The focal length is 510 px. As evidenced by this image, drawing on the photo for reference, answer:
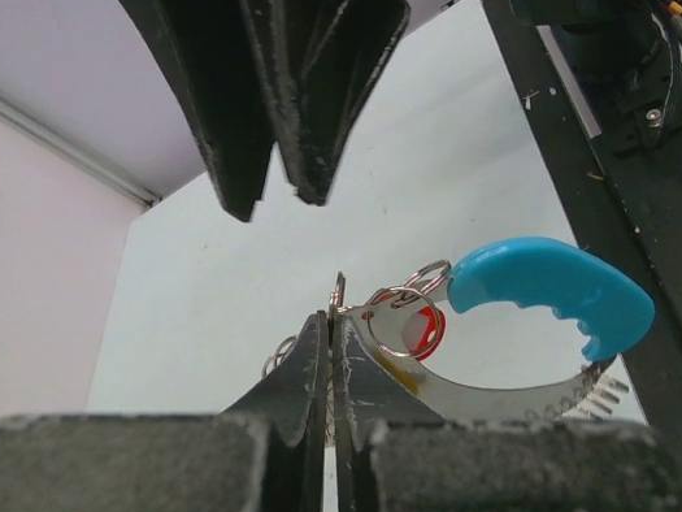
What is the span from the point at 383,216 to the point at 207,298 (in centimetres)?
27.9

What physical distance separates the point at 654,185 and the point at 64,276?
2.605ft

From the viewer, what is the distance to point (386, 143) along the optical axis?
23.65 inches

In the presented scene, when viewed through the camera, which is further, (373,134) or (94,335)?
(94,335)

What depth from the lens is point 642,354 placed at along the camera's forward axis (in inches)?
13.30

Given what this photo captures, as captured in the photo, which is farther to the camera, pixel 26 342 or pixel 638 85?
pixel 26 342

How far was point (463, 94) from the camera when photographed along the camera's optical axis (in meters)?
0.56

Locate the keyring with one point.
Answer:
(404,300)

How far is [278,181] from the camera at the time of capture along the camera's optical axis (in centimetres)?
70.4

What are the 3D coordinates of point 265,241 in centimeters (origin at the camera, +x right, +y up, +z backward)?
(-9.7, 1.9, -65.7)

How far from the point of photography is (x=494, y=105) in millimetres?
523

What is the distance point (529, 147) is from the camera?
0.47m

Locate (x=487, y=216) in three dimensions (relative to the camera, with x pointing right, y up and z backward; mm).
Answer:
(134, 36, -464)

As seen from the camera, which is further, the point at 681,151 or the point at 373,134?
the point at 373,134

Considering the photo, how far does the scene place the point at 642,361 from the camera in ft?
1.10

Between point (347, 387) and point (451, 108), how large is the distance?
1.703 ft

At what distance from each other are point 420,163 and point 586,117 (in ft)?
0.55

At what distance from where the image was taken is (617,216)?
0.40 metres
